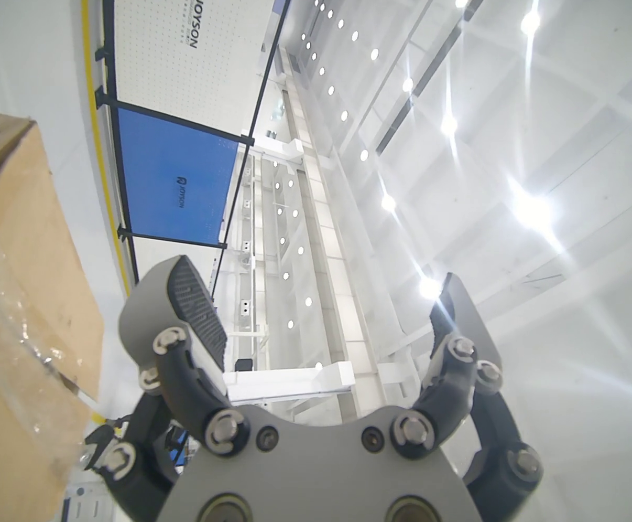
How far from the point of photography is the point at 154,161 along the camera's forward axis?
2262 mm

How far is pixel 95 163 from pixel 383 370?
7872mm

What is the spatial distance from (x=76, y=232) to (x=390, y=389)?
798.4 centimetres

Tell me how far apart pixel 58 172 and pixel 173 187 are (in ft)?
3.364

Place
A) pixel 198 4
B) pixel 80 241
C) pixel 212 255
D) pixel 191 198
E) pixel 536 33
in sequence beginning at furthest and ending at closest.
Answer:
pixel 536 33
pixel 212 255
pixel 191 198
pixel 80 241
pixel 198 4

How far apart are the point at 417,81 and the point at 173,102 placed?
860.0 cm

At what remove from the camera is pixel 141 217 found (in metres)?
2.732

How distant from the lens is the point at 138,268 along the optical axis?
133.15 inches

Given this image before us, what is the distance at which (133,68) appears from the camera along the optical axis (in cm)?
169.5

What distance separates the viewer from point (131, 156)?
2.190 metres

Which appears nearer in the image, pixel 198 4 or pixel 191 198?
pixel 198 4

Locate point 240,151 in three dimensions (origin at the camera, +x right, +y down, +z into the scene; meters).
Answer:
(-0.787, -1.142, 2.600)

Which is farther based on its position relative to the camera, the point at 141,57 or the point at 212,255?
the point at 212,255

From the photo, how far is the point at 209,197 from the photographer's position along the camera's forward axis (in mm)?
2662

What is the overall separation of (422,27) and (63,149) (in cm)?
1050.7

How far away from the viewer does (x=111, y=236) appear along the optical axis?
2573mm

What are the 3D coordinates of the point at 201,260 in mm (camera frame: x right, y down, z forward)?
(-1557, -8, 3413)

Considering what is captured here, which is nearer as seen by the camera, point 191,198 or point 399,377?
point 191,198

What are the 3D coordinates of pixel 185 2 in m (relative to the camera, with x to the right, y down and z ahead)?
(-0.829, -1.624, 1.461)

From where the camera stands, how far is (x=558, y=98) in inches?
179.71

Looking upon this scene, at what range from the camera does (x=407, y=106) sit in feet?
26.888

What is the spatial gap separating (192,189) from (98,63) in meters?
1.152

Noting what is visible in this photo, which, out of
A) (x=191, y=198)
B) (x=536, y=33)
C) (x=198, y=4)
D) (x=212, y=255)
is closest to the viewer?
(x=198, y=4)
